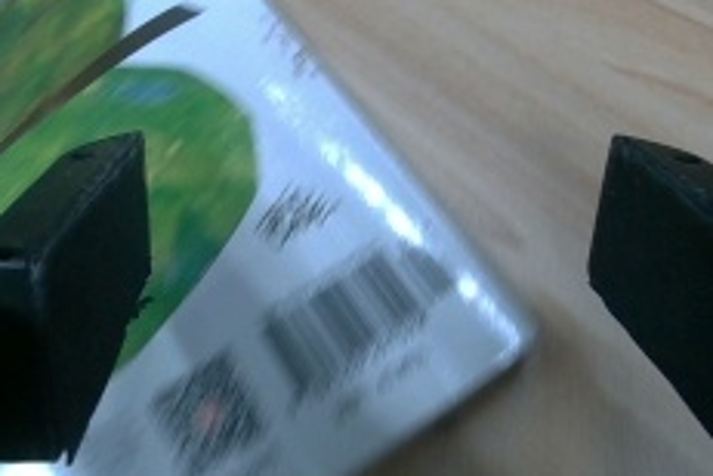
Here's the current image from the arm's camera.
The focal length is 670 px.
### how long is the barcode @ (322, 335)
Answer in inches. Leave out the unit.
1.3

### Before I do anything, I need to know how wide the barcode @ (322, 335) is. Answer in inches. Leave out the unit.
0.6

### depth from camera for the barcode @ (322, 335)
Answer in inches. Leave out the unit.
4.8

